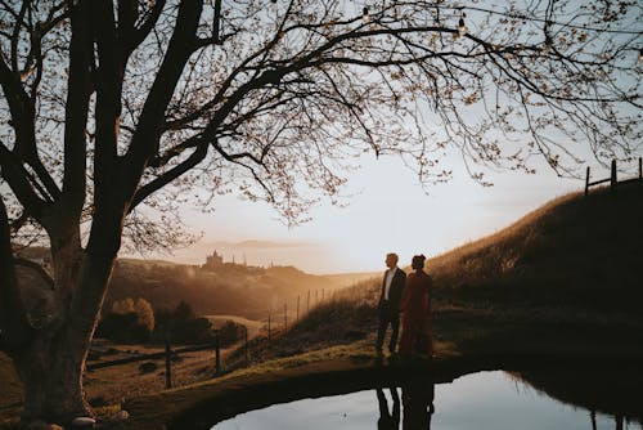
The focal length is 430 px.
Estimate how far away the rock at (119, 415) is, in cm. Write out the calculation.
Edges: (109, 419), (129, 413)
Actual size: about 29.1 cm
Size in pixels = sqrt((129 - 109)^2 + (419 - 413)^2) = 21 px
Distance from the camera = focal length * actual size / size in pixels = 430 * 29.1 / 21 = 595.9 cm
